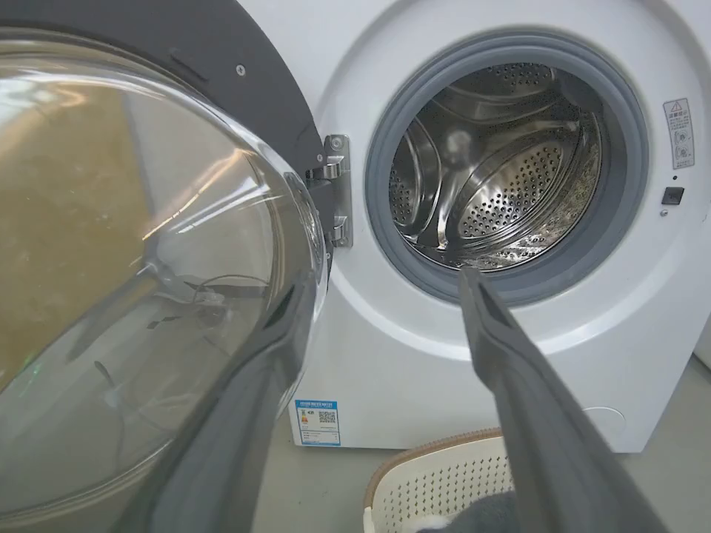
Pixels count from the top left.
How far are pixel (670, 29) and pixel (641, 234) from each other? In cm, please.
~23.1 cm
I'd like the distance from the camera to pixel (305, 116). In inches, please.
~13.6 in
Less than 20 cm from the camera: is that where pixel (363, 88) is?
No
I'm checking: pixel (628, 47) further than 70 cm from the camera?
No
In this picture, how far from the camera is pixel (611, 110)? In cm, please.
~36.2 cm
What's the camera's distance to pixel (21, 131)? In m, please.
~0.195 m
